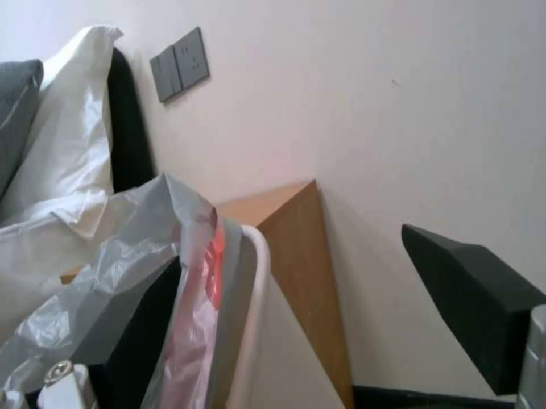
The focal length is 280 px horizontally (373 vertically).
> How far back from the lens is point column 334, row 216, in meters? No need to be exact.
roughly 0.60 m
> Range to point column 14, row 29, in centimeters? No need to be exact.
roughly 97 cm
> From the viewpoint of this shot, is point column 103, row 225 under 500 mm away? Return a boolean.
false
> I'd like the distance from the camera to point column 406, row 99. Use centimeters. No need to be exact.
roughly 50 cm
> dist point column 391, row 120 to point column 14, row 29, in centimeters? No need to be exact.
roughly 127 cm
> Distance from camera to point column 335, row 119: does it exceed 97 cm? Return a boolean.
false
